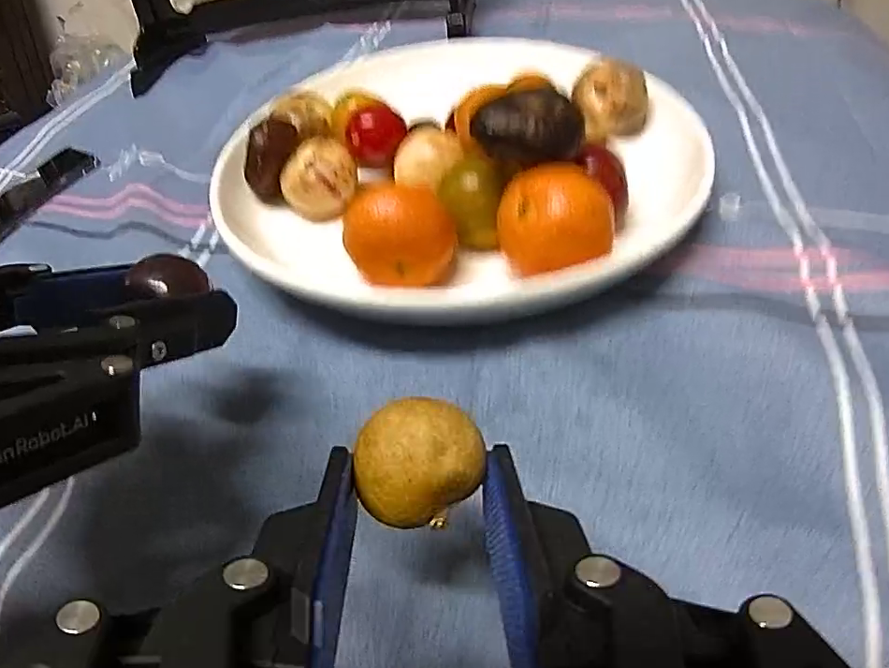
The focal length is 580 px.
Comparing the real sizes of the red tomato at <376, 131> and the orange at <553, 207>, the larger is the orange.
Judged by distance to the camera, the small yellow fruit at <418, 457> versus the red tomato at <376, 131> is closer.
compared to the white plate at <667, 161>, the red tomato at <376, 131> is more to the left in this shot.
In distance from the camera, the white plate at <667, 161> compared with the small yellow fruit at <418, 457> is farther.
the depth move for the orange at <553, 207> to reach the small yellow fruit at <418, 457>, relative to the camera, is closer
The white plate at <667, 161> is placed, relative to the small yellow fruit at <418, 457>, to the right in this shot.
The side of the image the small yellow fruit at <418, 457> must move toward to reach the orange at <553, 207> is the right.
